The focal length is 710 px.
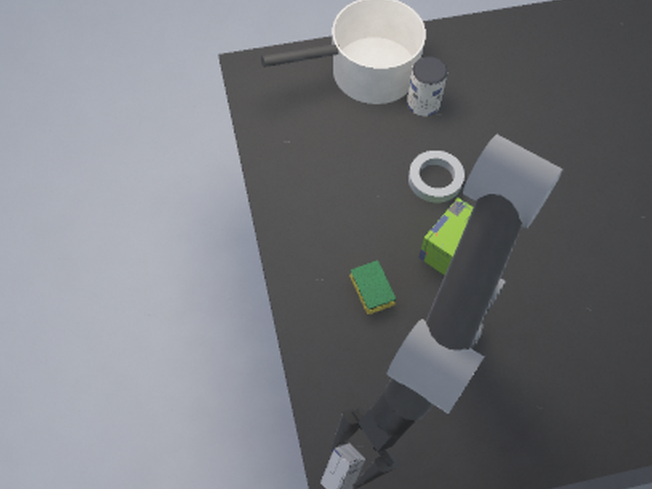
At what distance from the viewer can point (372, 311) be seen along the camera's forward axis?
138.7 centimetres

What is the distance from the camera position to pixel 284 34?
275.0 cm

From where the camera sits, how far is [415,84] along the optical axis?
61.30 inches

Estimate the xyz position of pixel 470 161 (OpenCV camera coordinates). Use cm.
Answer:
(31.3, -17.8, 157.3)

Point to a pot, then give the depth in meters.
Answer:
(369, 44), 1.725 meters

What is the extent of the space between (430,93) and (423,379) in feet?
2.922

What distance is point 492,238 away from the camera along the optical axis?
0.827 metres

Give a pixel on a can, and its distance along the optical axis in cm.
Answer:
[426, 85], 154.1 cm

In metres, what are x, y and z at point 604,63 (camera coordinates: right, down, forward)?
(0.647, -0.416, 1.709)

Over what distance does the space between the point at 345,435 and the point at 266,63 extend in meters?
0.857

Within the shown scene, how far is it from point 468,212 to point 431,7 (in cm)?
164.2

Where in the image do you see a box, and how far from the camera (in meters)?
[342, 470], 0.953 meters

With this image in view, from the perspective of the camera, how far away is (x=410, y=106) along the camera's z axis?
63.87 inches

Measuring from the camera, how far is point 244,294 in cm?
223.1

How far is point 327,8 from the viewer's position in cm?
281.4

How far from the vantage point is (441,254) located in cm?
138.6
